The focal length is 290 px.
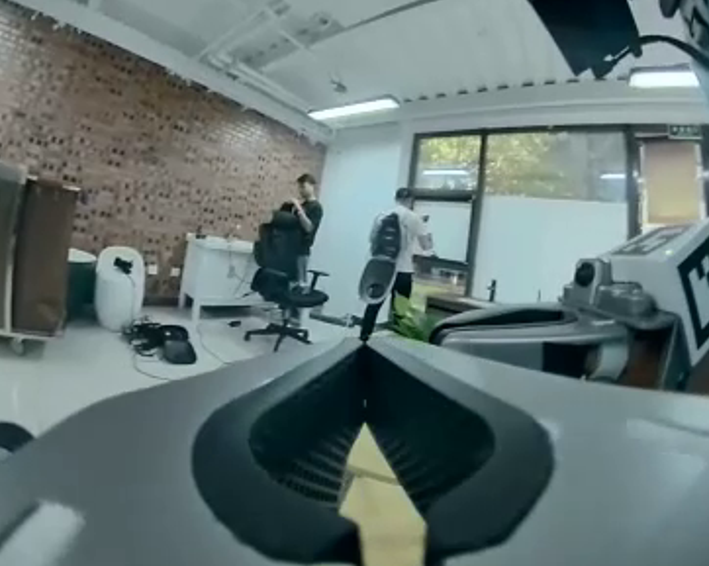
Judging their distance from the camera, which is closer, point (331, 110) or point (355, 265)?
point (331, 110)

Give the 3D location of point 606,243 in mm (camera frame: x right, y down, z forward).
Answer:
(2442, -238, 2335)

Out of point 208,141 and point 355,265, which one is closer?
point 208,141

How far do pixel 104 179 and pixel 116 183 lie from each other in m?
0.119

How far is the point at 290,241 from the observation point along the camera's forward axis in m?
2.850

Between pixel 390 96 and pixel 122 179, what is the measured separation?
2.777m

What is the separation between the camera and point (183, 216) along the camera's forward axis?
2930mm

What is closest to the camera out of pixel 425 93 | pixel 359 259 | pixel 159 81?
pixel 159 81

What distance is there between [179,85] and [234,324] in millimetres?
2613

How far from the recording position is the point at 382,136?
144.92 inches

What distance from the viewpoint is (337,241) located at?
422.6 cm

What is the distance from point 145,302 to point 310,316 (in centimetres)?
195.4

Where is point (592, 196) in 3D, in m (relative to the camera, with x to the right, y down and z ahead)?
(2.398, -0.731, 2.367)

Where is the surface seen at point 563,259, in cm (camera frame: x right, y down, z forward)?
(209.3, -13.5, 261.3)

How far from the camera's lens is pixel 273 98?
3.284 metres

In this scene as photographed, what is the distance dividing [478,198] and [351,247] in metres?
1.816

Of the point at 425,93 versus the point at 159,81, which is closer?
the point at 159,81

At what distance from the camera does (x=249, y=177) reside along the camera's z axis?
3435 mm

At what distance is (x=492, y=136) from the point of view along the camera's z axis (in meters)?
2.924

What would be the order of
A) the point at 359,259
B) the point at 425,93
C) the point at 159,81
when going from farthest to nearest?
the point at 359,259 → the point at 425,93 → the point at 159,81

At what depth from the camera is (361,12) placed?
1395 mm

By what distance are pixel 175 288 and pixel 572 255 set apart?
13.647 ft

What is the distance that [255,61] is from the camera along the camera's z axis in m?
2.694
